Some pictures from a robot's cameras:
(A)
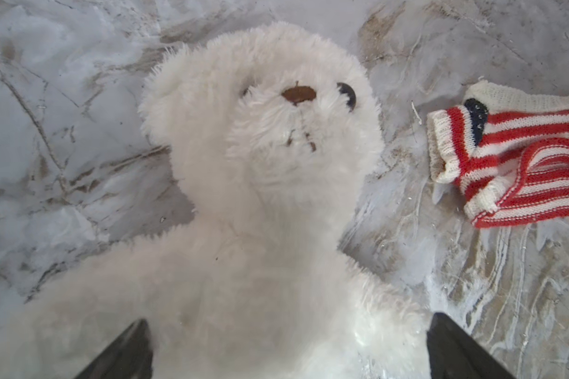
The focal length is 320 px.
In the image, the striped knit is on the right.
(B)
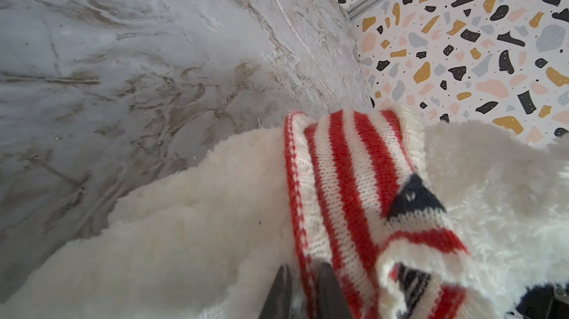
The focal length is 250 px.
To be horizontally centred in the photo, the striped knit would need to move left.
